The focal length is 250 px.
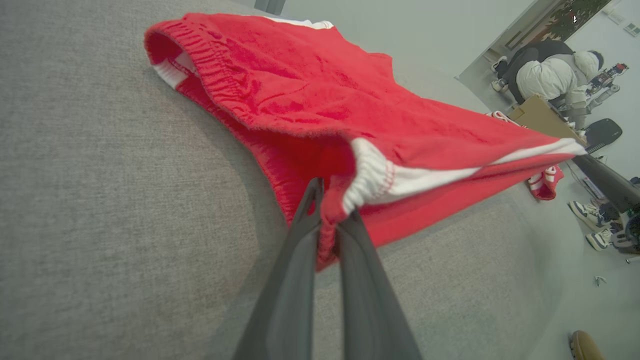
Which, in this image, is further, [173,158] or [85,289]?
[173,158]

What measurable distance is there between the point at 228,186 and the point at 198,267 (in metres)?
0.05

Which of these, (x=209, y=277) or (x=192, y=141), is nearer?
(x=209, y=277)

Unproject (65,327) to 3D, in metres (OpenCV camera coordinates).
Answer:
(-0.095, 0.059, 0.082)

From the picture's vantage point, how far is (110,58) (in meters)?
0.15

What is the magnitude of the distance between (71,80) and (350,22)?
0.73 m

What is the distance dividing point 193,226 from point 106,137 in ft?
0.22

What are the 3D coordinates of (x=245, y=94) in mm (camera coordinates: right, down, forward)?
(-47, -47, 151)

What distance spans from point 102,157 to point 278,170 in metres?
0.09

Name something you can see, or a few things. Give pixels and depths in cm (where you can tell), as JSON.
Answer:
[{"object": "garment", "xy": [310, 94]}, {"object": "person", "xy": [550, 75], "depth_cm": 212.0}]

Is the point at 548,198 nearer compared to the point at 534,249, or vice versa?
the point at 534,249

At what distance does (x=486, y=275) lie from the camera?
21.6 centimetres

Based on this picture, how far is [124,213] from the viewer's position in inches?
4.34

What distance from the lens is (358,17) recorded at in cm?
71.0

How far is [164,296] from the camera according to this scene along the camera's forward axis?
102 mm

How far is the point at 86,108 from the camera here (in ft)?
0.42

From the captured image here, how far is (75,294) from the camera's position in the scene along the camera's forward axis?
88mm

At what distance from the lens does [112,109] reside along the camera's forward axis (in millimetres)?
134
